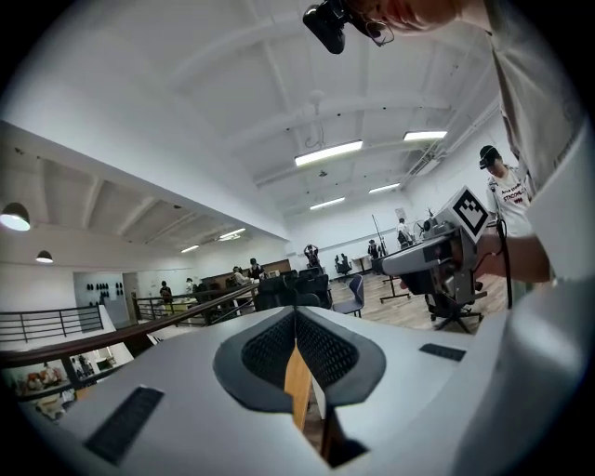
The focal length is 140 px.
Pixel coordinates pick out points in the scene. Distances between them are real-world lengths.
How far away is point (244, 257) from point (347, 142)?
17.710ft

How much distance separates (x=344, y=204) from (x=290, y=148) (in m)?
3.594

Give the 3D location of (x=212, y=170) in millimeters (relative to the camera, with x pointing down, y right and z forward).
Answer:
(-1015, -1250, 1802)

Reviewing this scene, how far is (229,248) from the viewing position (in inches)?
230.66

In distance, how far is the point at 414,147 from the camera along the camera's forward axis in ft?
9.335

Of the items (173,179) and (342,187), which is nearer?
(173,179)

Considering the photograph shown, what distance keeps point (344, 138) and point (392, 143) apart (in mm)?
1483

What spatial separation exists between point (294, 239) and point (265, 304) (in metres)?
4.454

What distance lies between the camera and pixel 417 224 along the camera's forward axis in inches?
180.31

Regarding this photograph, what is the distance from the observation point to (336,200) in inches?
192.82

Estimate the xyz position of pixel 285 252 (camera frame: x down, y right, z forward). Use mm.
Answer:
(582, -409, 5648)

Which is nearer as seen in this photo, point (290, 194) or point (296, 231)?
point (290, 194)

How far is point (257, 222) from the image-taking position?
3.007 metres

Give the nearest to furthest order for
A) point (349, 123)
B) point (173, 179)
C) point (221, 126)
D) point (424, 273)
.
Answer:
point (424, 273) → point (173, 179) → point (221, 126) → point (349, 123)

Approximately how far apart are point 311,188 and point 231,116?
10.323 ft

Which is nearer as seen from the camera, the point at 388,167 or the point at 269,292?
the point at 269,292

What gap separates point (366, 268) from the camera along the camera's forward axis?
16.751 feet

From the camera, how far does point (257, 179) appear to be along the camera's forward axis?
3387mm

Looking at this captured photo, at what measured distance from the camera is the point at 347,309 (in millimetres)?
1725

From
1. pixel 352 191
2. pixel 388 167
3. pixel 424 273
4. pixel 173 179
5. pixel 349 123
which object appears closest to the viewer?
pixel 424 273

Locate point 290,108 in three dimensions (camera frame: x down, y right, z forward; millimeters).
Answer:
(-2210, -91, 1874)

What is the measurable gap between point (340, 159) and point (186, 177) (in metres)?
3.248

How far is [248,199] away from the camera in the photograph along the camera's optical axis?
285.3 centimetres
